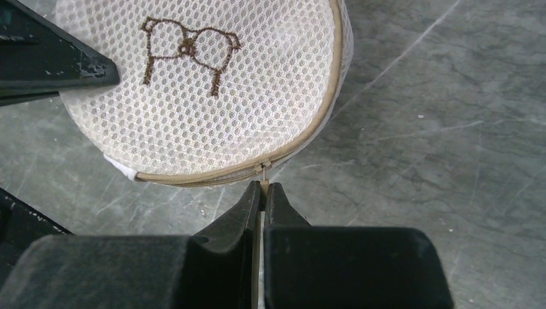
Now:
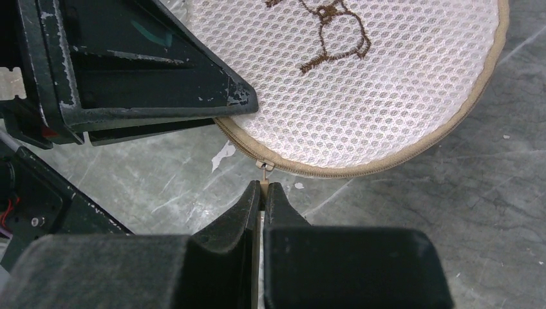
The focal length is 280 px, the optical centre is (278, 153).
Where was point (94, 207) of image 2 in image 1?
[36, 215]
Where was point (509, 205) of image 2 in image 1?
[424, 180]
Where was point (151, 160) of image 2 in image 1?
[89, 163]
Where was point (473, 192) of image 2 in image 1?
[393, 171]
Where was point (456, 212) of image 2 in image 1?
[378, 190]
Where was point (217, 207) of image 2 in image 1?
[159, 205]
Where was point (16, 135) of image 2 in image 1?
moved
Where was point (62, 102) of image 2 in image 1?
out of view
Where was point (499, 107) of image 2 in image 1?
[414, 88]
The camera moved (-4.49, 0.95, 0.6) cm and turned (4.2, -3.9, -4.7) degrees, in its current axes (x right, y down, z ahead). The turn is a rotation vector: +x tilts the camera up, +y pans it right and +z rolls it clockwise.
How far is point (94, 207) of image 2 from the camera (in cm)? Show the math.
In image 1: (36, 215)
Lens distortion: small
Without the rotation = (36, 215) rotated by (-4.2, 3.9, 4.7) degrees = (59, 214)
Shift in x = 59 - 94 = -35 px
Pixels from centre = 59 - 278 = -219 px
Depth = (focal length * move right - pixels from centre * move ahead) / shift = (280 * (-4.49) - (-219) * 0.6) / (-35) = (-1257.2 - (-131.4)) / (-35) = -1125.8 / (-35) = 32.2 cm
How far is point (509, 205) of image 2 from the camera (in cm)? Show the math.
In image 1: (424, 180)
Lens distortion: small
Without the rotation = (424, 180) rotated by (-4.2, 3.9, 4.7) degrees = (447, 216)
Shift in x = 447 - 509 = -62 px
Pixels from centre = 447 - 278 = 169 px
Depth = (focal length * move right - pixels from centre * move ahead) / shift = (280 * (-4.49) - 169 * 0.6) / (-62) = (-1257.2 - 101.4) / (-62) = -1358.6 / (-62) = 21.9 cm
